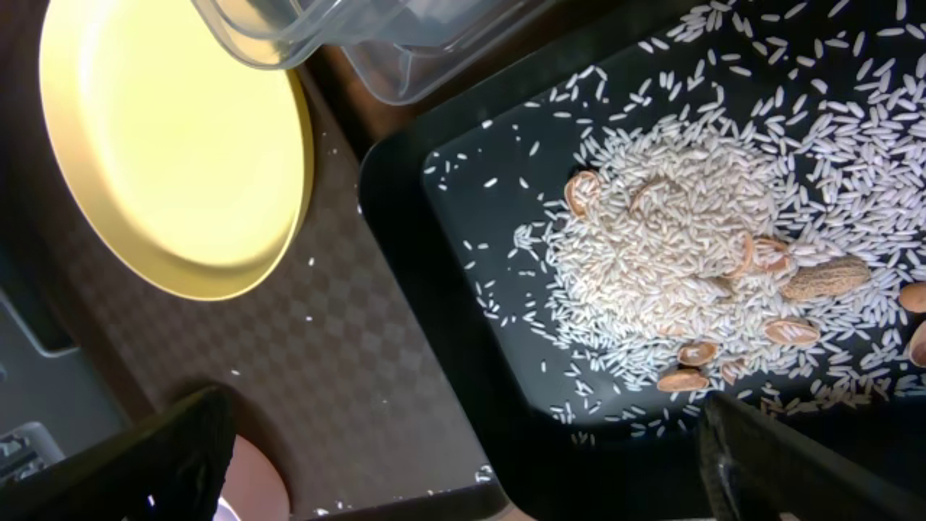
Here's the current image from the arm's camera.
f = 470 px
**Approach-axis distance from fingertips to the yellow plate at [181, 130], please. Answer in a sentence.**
It's 20.0cm.

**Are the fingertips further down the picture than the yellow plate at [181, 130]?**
Yes.

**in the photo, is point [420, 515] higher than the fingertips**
No.

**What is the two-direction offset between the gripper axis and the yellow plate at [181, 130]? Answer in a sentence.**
Shift it 16.0cm left and 2.7cm up.

